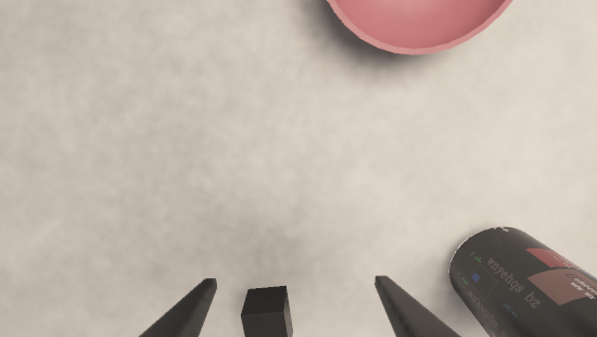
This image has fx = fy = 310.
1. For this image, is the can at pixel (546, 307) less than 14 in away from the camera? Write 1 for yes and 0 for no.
1
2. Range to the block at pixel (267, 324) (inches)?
Roughly 8.2 in
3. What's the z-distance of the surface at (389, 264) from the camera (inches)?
Roughly 9.1 in
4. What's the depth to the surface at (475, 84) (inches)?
Roughly 7.8 in
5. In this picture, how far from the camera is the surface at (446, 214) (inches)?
Roughly 8.6 in
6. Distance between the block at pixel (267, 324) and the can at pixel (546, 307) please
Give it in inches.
Roughly 6.3 in
